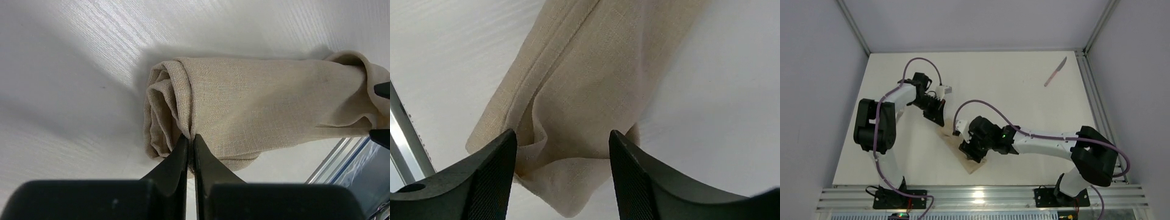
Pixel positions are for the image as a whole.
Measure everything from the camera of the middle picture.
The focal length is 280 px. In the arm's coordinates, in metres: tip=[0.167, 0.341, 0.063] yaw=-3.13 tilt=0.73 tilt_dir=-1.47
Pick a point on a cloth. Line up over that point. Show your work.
Cloth: at (609, 52)
Where the gripper would land: (563, 129)
Error right in the image ≈ 0.026 m
Error up in the image ≈ 0.044 m
Image right, in the arm's axes = (cos(yaw), sin(yaw)) = (cos(-3.13), sin(-3.13)) = (-1.000, -0.012)
Image up, in the arm's axes = (-sin(yaw), cos(yaw)) = (0.012, -1.000)
Move = error right × image right + error up × image up = 0.026 × (-1.000, -0.012) + 0.044 × (0.012, -1.000) = (-0.025, -0.044) m
Goal = tip + move = (0.167, 0.341) + (-0.025, -0.044) = (0.142, 0.297) m
Distance to move = √((-0.025)² + (-0.044)²) = 0.051 m
Already lined up (within 0.02 m)? 0.051 ≥ 0.02, so no
